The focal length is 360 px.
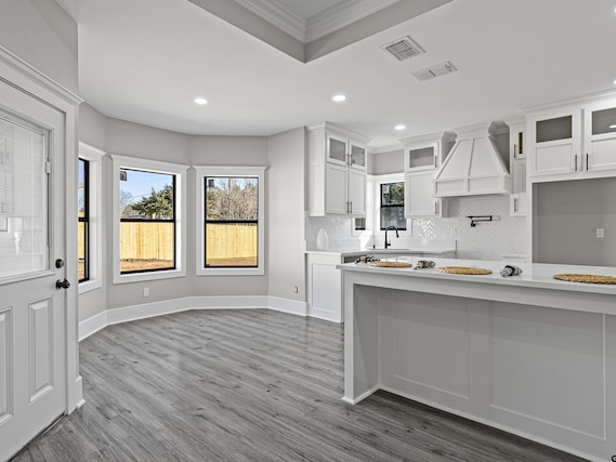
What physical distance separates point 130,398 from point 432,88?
4018mm

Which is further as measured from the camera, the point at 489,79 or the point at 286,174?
the point at 286,174

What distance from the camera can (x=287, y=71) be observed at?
11.3ft

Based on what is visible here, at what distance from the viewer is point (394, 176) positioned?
6.78 m

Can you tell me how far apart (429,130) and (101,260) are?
500cm

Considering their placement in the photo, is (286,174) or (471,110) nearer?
(471,110)

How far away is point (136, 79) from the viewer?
356 cm

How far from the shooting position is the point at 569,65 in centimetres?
334

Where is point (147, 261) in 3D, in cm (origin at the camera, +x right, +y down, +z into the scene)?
(-235, 44, 524)

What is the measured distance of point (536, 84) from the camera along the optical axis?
378 centimetres

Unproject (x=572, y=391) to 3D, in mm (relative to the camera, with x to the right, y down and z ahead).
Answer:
(1449, 880, 2011)

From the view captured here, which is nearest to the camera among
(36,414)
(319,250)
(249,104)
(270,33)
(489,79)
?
(36,414)

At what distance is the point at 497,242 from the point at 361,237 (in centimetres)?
225

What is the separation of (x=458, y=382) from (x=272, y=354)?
1.81m

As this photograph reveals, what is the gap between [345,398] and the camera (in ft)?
8.63

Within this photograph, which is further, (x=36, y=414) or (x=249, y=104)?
(x=249, y=104)

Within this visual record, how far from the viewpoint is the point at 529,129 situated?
4.56 metres

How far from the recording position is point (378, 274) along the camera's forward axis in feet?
8.38

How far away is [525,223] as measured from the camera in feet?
17.2

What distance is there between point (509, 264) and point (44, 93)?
3039mm

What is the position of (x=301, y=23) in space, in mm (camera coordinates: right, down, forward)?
(-58, -1800, 3125)

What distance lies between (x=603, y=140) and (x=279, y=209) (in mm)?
4062

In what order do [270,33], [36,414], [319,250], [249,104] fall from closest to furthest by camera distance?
1. [36,414]
2. [270,33]
3. [249,104]
4. [319,250]
